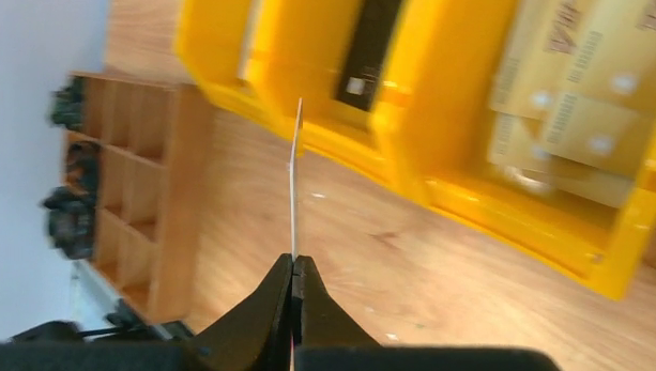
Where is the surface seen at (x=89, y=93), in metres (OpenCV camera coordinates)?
(-0.332, -0.127, 0.634)

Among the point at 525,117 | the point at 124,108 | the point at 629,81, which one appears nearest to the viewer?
the point at 629,81

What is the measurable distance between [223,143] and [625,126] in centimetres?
36.2

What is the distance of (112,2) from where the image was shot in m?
0.693

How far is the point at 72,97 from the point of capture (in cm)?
63.0

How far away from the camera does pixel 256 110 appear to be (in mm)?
381

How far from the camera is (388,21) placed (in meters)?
0.319

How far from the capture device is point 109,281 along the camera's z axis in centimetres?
57.2

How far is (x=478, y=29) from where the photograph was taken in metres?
0.242

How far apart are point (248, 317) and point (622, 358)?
22.3cm

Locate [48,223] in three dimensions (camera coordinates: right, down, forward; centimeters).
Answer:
(-41.5, 5.7, 66.7)

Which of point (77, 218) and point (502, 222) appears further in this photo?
point (77, 218)

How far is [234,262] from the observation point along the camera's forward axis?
46.1 centimetres

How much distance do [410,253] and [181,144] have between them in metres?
0.273

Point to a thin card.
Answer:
(293, 195)

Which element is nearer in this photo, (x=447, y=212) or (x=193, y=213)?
(x=447, y=212)

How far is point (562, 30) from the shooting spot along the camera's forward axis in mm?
243

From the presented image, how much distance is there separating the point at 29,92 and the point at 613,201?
2.497 ft
